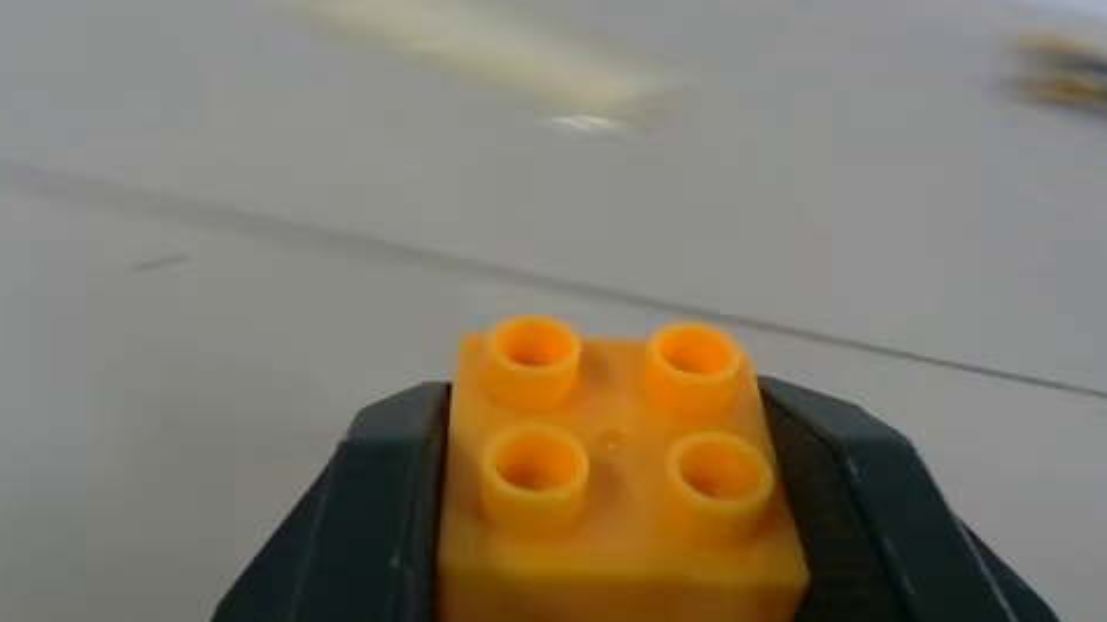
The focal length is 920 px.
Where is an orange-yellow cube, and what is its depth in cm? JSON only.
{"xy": [604, 539], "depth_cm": 7.6}
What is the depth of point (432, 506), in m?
0.075
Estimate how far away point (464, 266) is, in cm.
18.0
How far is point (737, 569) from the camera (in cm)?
7.5
